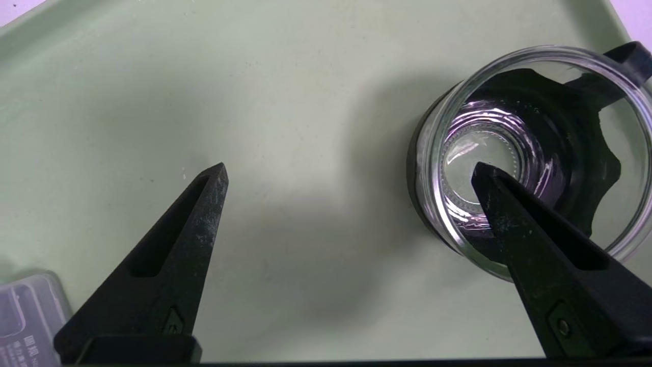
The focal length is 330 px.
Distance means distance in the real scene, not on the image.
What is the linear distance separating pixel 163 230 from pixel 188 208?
1.1cm

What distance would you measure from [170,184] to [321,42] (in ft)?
0.32

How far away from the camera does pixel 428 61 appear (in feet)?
0.49

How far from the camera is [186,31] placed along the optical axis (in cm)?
15.2

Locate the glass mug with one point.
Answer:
(433, 173)

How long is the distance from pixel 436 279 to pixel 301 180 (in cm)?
7.8

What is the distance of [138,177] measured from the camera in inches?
6.04

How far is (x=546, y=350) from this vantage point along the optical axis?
0.08 meters

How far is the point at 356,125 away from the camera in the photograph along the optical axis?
152mm

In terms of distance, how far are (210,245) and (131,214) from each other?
75 mm

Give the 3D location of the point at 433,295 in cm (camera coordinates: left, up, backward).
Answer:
(-5.0, -5.1, -15.3)

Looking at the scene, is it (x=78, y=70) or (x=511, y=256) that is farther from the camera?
(x=78, y=70)

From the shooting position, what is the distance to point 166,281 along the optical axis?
0.238 feet

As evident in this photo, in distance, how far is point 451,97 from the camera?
4.23 inches

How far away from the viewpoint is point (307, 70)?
15.2 cm

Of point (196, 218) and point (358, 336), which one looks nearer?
point (196, 218)

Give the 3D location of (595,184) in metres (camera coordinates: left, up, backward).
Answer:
(-0.108, 0.000, -0.129)
